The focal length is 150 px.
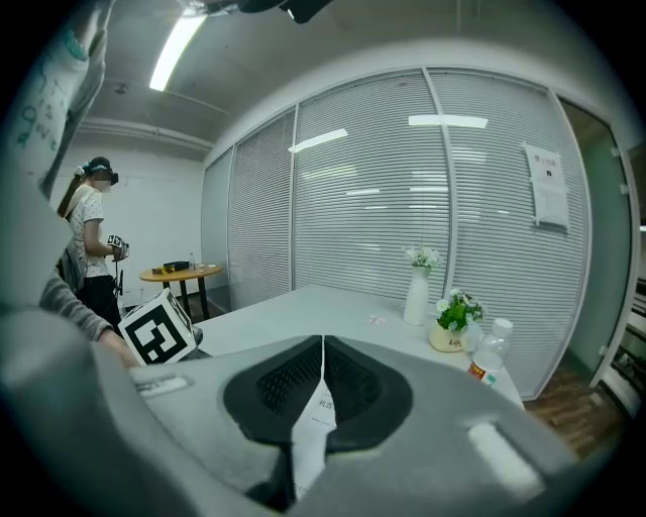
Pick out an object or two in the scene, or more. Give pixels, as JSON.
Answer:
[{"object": "white printed page", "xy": [314, 419]}]

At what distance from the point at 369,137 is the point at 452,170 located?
1.845 ft

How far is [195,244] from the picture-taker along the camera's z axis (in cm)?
221.2

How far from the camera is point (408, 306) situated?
0.562m

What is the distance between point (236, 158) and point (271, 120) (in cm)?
67.9

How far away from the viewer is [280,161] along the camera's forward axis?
123.3 centimetres

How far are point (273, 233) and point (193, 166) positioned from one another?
2533mm

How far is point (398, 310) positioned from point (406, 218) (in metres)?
0.515

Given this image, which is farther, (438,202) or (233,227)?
(233,227)

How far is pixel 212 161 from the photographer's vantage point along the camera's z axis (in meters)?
1.932

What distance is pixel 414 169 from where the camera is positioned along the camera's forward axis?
74.8 centimetres

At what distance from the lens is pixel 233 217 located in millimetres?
1651

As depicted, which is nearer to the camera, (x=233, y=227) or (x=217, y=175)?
(x=233, y=227)

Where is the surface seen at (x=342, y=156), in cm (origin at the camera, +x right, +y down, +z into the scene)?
(13.3, -72.4, 95.7)

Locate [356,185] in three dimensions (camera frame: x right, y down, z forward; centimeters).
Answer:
(21.6, -48.0, 93.3)

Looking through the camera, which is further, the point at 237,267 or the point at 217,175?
the point at 217,175

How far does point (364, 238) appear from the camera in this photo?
94.4 cm

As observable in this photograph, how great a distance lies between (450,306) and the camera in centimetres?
36.0
